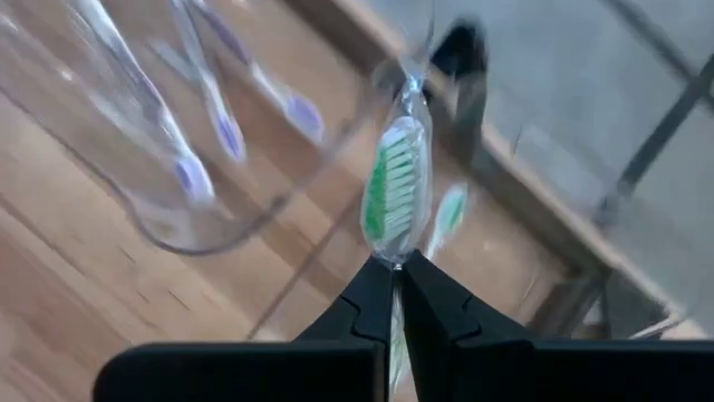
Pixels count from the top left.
Camera-to-spot at pixel (431, 40) range?
Around 10.7 in.
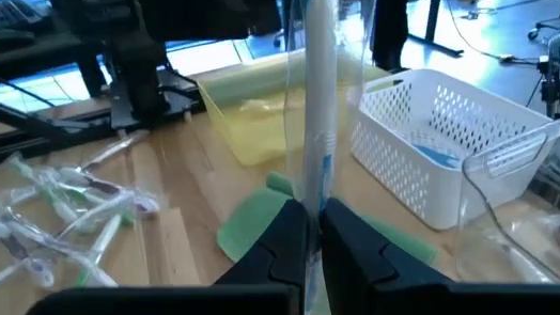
Camera-to-spot at pixel (406, 193) range?
Around 14.3 in.
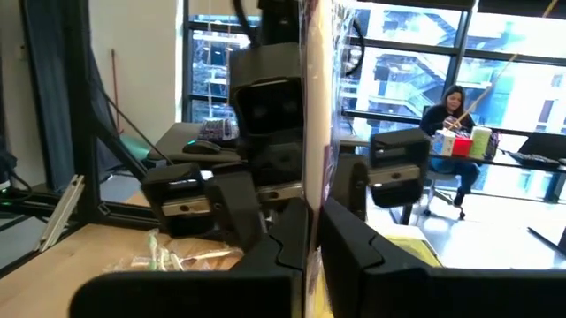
Camera-to-spot at pixel (270, 155) range?
Around 7.4 in.
